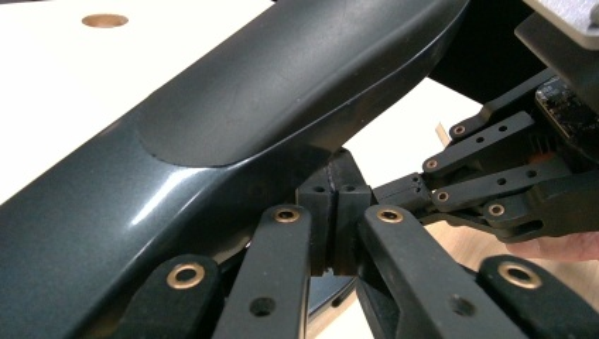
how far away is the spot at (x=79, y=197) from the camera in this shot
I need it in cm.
7.3 cm
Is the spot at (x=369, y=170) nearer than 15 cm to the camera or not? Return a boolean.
false
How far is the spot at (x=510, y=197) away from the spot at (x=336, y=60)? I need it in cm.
8.9 cm
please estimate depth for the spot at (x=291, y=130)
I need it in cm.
7.7 cm
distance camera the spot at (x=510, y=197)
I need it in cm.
11.6 cm
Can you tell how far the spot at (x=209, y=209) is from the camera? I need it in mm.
74 mm
